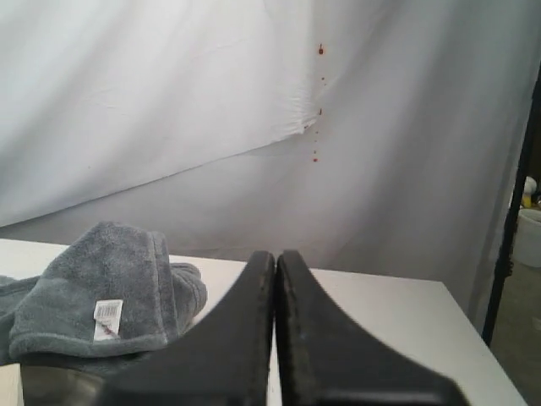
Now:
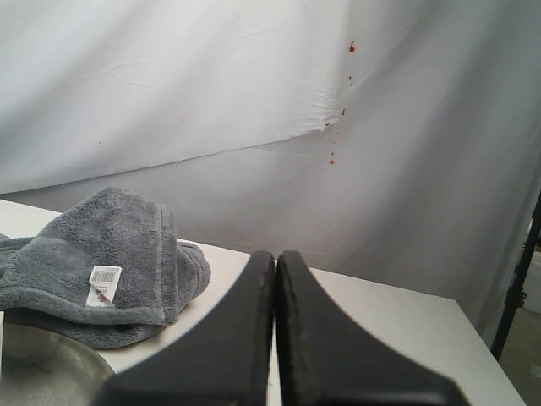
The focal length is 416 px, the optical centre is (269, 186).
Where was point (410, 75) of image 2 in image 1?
[380, 69]
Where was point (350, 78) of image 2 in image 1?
[323, 79]
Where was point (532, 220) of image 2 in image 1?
[511, 193]
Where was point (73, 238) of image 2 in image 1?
[74, 277]
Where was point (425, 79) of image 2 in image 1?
[395, 72]
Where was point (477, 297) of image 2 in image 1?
[467, 271]
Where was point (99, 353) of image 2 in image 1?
hidden
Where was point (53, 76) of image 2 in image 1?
[35, 109]
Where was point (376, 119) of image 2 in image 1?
[352, 115]
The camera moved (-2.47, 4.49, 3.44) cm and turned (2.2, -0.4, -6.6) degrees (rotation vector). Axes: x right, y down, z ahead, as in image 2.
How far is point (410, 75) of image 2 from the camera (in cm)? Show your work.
Match in image 1: (380, 69)
Lens distortion: small
Without the rotation = (380, 69) rotated by (-2.2, 0.4, 6.6) degrees = (394, 99)
Parallax in y = 99 - 75 = 24 px
Pixels from centre = 99 - 186 = -87 px
Depth = (focal length * move down - pixels from centre * move ahead) / parallax = (416 * 4.49 - (-87) * 3.44) / 24 = (1867.84 - (-299.28)) / 24 = 2167.12 / 24 = 90.3 cm
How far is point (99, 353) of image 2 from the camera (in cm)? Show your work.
Match in image 1: hidden, so can't triangulate
Depth: about 41.9 cm
